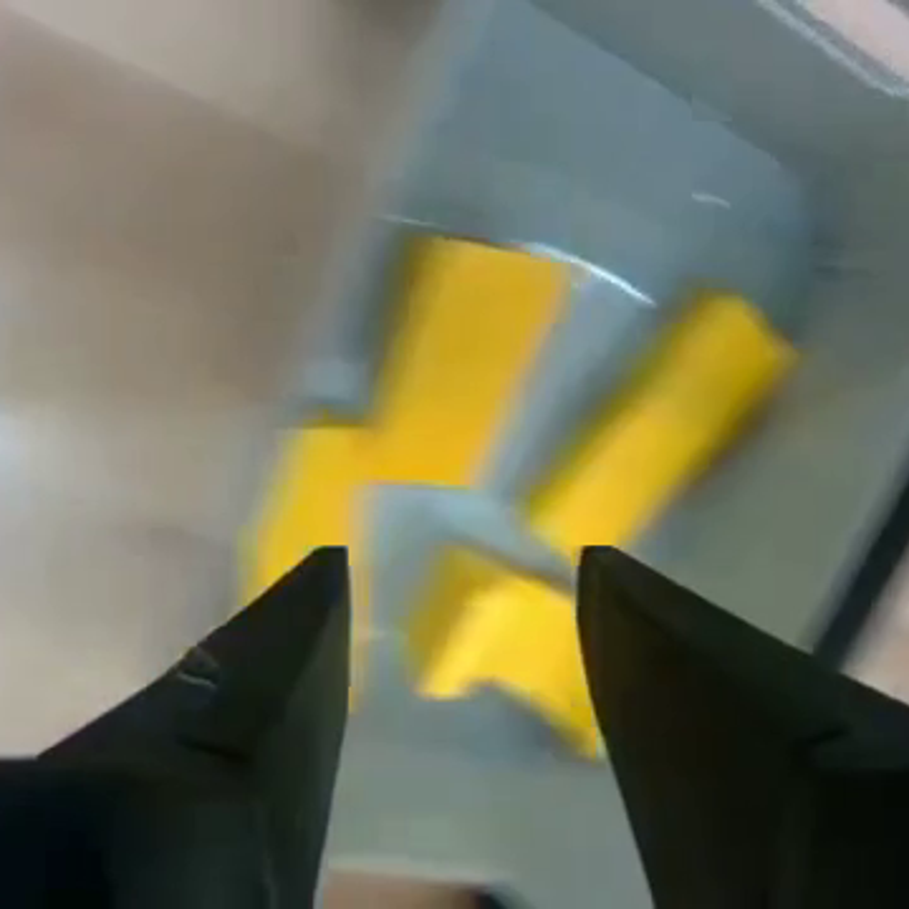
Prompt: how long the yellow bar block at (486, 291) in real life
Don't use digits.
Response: Six centimetres

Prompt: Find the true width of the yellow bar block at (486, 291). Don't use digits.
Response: Three centimetres

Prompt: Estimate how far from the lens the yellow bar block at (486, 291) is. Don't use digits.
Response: Eighteen centimetres

